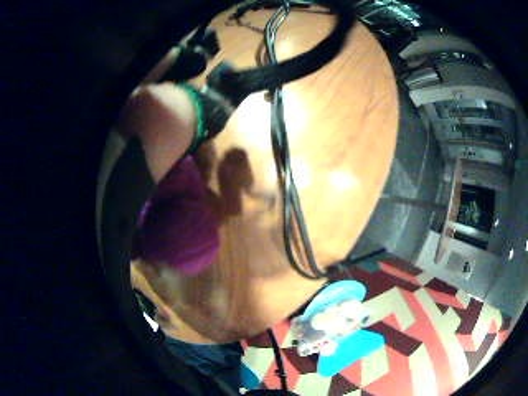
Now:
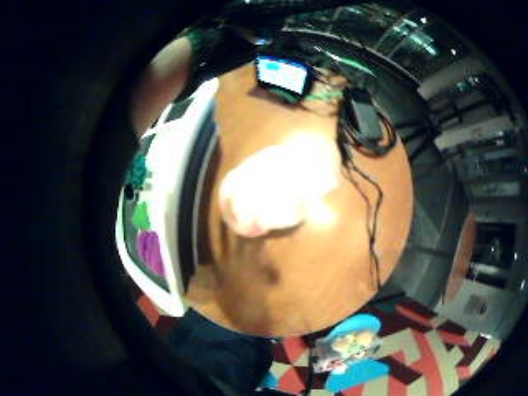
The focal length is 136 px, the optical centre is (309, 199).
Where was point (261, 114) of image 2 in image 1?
out of view
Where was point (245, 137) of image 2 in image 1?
out of view
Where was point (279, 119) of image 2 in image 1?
out of view
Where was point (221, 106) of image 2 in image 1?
out of view
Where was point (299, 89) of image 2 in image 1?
out of view
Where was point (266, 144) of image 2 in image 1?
out of view
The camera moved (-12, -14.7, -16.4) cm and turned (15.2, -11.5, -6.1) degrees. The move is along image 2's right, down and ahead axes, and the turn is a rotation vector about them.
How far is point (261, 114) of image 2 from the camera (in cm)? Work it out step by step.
Same point in image 1: out of view, so can't triangulate
Depth: about 24.8 cm
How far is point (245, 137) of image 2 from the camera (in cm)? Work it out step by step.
Same point in image 1: out of view, so can't triangulate
Depth: about 23.8 cm
